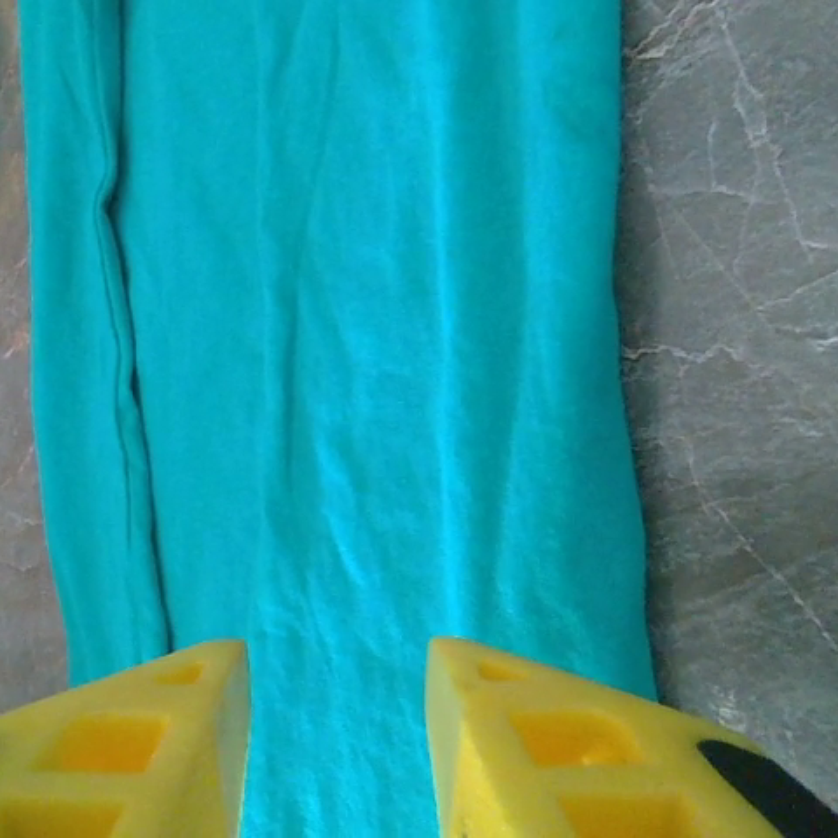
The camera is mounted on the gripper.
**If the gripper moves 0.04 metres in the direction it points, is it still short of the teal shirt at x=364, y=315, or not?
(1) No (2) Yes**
2

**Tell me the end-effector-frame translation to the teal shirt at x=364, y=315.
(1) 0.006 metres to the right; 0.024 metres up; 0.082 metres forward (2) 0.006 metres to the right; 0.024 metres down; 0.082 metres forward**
1

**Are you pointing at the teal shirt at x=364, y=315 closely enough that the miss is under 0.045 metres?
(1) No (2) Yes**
2

